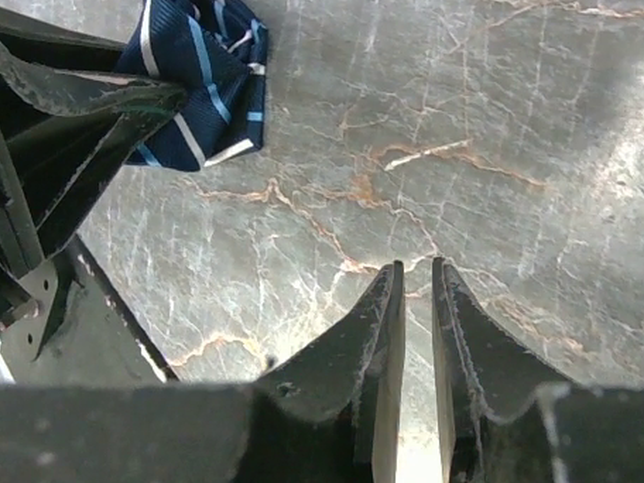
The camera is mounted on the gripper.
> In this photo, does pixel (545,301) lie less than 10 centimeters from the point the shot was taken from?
No
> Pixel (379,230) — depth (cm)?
20.5
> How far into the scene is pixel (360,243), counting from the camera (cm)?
21.1
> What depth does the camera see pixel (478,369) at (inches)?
3.2
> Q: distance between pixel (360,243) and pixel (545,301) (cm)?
7.0
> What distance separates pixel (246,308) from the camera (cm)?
25.7
